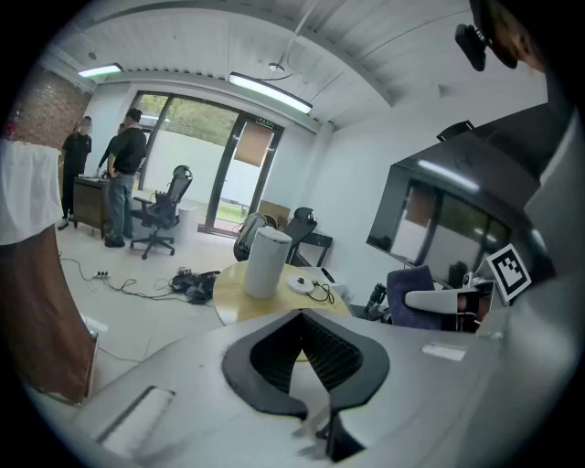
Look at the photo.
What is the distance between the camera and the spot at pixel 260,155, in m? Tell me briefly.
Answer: It's 2.49 m away.
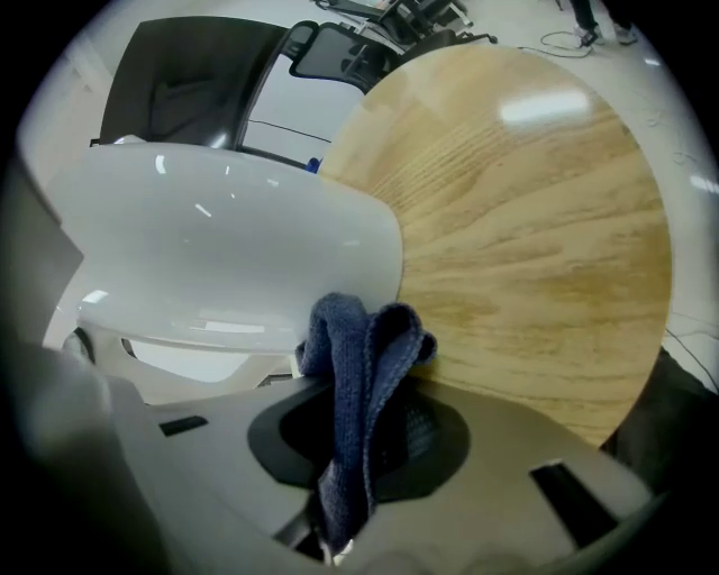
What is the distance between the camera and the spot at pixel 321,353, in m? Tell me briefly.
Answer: It's 0.09 m away.
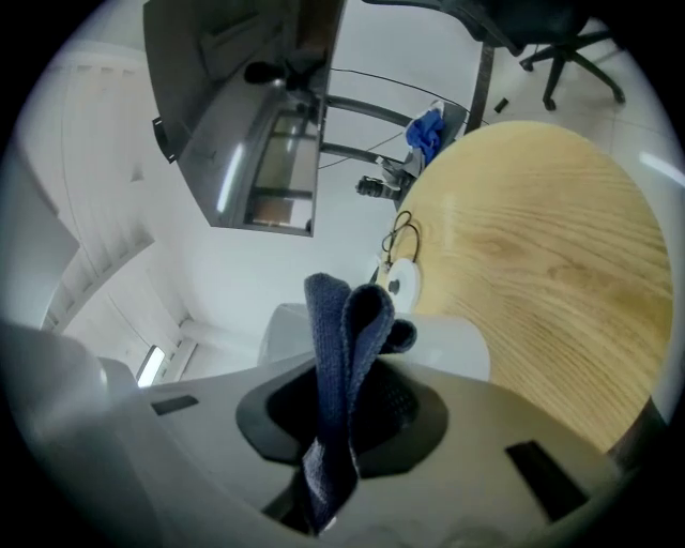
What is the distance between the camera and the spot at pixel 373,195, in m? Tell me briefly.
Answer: It's 0.66 m away.
